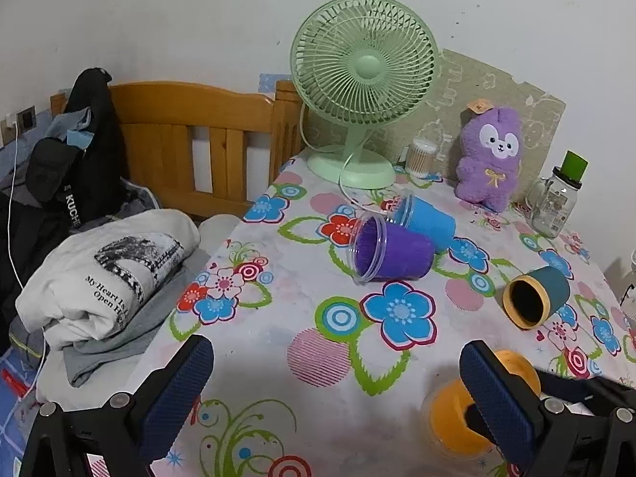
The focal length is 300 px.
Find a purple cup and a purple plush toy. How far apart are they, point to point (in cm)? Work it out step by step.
Purple cup: pixel (390, 254), depth ≈ 29.8 cm
Purple plush toy: pixel (492, 167), depth ≈ 50.3 cm
Offset in the image plane ≈ 29.9 cm
Depth offset = 50.3 − 29.8 = 20.5 cm
Straight-line distance = √(offset in the image plane² + depth offset²) = √(29.9² + 20.5²) = 36.3 cm
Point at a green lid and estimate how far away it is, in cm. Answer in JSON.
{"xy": [574, 166], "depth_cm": 42.2}
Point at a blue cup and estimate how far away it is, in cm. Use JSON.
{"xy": [429, 222], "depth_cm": 35.6}
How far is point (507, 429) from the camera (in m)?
0.067
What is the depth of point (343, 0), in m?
0.297
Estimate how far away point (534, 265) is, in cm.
42.0
